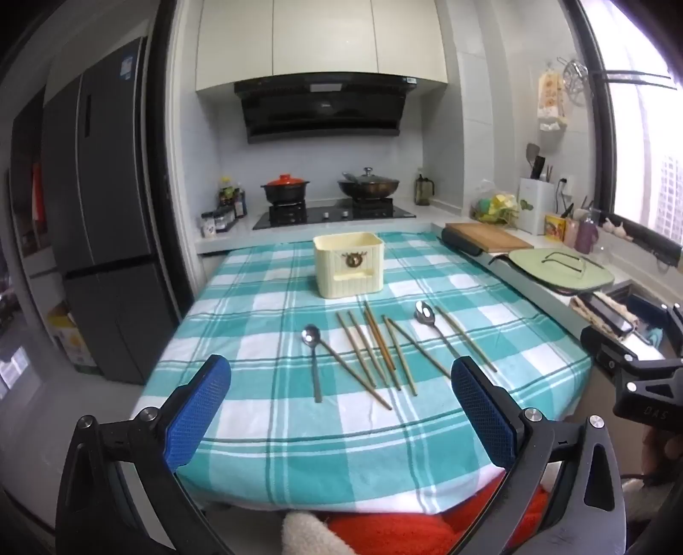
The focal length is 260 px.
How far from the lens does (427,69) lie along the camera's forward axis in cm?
94.0

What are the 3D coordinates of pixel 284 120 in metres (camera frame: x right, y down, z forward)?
(-0.287, -0.856, 1.184)

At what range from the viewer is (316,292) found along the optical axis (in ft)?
2.173

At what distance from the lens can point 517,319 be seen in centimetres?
49.0

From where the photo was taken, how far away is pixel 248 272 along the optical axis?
0.802 m

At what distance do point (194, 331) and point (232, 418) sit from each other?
0.888ft

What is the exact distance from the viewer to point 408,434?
0.287 m

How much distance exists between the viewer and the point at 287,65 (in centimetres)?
87.6

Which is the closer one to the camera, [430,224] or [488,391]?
[488,391]

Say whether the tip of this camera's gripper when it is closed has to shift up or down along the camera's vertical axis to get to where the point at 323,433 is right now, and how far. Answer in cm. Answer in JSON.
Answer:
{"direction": "down", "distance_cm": 15.8}

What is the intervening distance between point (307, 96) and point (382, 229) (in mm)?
806

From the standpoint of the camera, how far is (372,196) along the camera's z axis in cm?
120.3

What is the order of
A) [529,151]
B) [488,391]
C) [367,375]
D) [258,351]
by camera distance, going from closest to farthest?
1. [488,391]
2. [367,375]
3. [258,351]
4. [529,151]

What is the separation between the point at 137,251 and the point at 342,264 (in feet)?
3.034

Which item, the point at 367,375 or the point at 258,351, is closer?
the point at 367,375

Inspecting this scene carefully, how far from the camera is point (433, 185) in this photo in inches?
55.40

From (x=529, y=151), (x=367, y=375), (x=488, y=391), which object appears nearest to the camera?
(x=488, y=391)

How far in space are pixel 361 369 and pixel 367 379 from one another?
0.081ft

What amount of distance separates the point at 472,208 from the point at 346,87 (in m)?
0.871

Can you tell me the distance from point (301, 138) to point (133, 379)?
176.7 centimetres

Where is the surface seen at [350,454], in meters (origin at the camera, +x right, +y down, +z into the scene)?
(0.014, 0.206, 0.269)

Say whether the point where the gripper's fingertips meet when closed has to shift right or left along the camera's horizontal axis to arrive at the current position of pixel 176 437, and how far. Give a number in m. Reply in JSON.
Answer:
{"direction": "left", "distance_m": 0.051}

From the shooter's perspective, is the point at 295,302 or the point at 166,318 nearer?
the point at 295,302

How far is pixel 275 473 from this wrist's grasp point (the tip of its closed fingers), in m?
0.232

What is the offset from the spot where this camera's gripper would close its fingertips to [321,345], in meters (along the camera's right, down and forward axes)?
(-0.033, 0.079, 0.343)

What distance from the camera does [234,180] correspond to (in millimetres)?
1399

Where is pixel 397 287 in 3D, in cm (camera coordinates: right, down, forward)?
(14.8, 1.3, 66.5)
